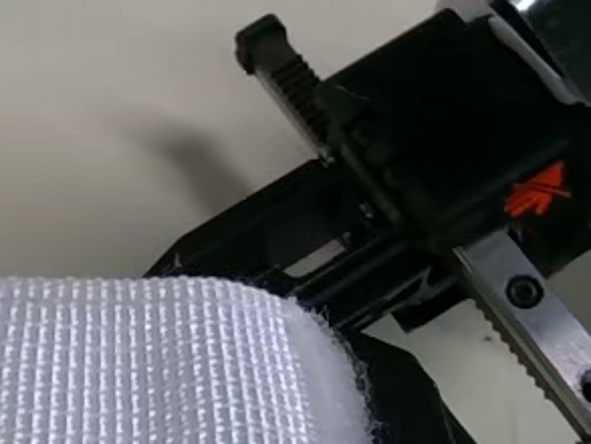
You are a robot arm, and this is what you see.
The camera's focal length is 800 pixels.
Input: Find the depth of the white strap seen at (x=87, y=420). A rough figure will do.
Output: It's 2 in away.
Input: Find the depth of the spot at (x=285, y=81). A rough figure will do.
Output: It's 7 in away.
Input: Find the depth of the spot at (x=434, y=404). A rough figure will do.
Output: It's 3 in away.
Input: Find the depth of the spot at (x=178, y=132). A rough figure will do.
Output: It's 9 in away.
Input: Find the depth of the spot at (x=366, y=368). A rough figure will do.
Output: It's 3 in away.
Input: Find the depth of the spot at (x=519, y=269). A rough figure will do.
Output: It's 5 in away.
